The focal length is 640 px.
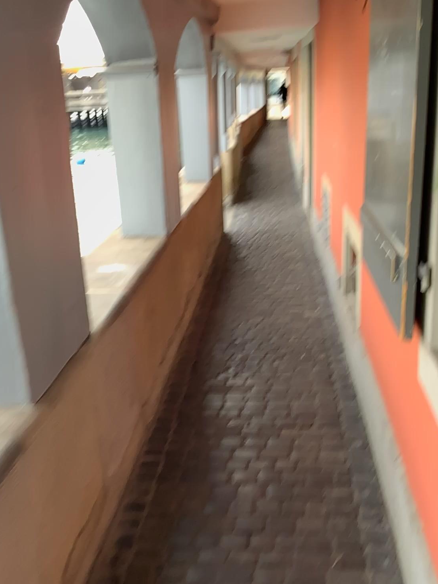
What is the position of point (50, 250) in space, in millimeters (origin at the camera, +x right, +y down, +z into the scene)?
(-498, -122, 1861)

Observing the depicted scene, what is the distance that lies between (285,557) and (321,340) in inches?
75.8

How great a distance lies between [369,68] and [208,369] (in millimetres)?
1924

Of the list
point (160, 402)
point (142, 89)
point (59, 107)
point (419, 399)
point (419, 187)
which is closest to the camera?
point (419, 187)

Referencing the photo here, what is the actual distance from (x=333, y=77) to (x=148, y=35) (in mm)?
1542

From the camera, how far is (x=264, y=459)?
104 inches

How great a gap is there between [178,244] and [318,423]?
67.3 inches

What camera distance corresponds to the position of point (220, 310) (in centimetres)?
450

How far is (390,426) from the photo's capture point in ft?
7.58

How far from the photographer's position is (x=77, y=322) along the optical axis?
2014 millimetres

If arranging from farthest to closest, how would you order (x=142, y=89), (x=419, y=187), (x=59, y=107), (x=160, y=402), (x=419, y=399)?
(x=142, y=89) → (x=160, y=402) → (x=59, y=107) → (x=419, y=399) → (x=419, y=187)

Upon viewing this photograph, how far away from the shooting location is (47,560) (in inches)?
65.2

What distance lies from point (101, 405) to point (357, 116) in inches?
109

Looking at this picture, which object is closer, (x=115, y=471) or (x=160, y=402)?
(x=115, y=471)

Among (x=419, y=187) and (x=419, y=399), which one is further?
(x=419, y=399)

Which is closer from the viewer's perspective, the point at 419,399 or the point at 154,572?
the point at 419,399

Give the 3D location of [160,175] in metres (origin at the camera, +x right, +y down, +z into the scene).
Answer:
(-0.33, -0.66, 3.60)

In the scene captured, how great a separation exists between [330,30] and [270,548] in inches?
132

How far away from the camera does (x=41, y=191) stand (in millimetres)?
1803

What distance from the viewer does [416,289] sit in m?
1.76

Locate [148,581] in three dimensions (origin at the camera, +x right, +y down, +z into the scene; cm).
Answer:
(-22, 92, 200)

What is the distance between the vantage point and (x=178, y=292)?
3.84 m

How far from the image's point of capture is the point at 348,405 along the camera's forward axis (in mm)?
3070
